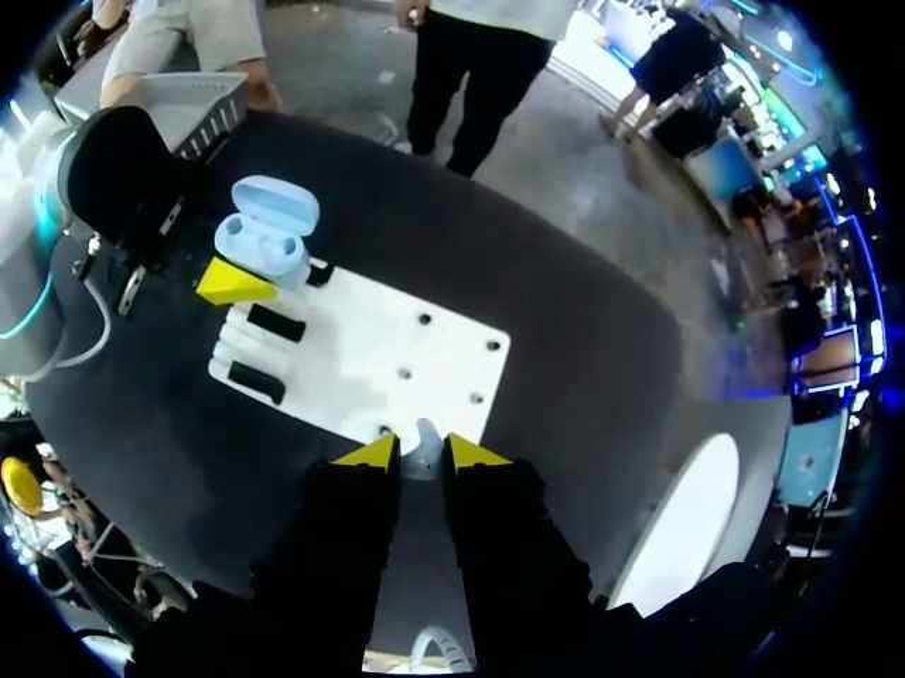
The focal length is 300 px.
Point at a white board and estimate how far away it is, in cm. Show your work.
Location: (369, 367)
Endpoints: (333, 431), (388, 287)
Size in the image = √((388 − 333)² + (431 − 287)²) = 154 px
True size ≈ 15.6 cm
Depth = focal length × true size ÷ size in the image = 300 × 15.6 ÷ 154 = 30.4 cm
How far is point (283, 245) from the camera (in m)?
0.125
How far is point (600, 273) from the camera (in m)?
0.379
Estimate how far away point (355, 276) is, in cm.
29.7
